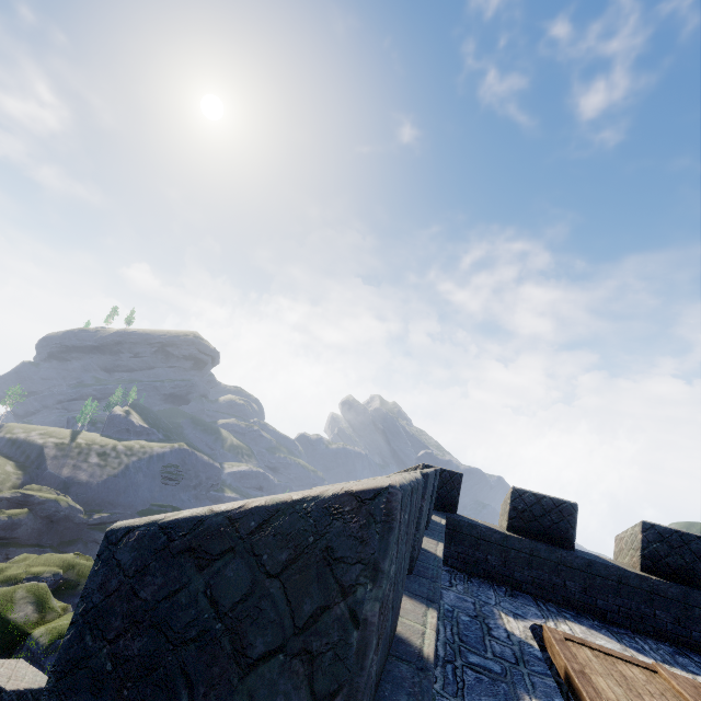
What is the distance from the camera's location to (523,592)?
23.6ft

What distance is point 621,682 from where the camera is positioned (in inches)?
179

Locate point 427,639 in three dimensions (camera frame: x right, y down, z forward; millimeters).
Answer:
(501, 1872, 2273)

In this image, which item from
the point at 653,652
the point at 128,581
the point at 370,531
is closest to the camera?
the point at 370,531

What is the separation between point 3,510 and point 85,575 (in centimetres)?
3432

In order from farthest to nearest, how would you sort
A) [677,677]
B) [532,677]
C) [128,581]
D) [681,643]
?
[681,643] → [677,677] → [532,677] → [128,581]

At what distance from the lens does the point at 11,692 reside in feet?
22.3

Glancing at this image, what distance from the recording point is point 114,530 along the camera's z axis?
5.02ft

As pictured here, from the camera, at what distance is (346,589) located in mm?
1220

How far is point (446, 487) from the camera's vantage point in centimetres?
845

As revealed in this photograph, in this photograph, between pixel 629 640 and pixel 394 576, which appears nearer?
pixel 394 576

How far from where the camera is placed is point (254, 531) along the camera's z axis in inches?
53.7

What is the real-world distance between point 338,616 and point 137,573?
0.87 metres

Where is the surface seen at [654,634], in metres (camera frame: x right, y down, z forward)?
(5.64, 5.28, 6.51)

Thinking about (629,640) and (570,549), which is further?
(570,549)

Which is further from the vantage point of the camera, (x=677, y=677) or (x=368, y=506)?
(x=677, y=677)

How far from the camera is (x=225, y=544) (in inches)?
54.2

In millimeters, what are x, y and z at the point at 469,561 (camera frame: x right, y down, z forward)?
(2580, 4578, 7609)

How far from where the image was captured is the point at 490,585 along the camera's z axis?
7.16 m

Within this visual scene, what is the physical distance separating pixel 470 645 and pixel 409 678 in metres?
3.61

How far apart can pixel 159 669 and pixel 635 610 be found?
8992 mm

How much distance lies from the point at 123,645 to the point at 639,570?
30.8 feet

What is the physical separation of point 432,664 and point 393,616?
0.45 m
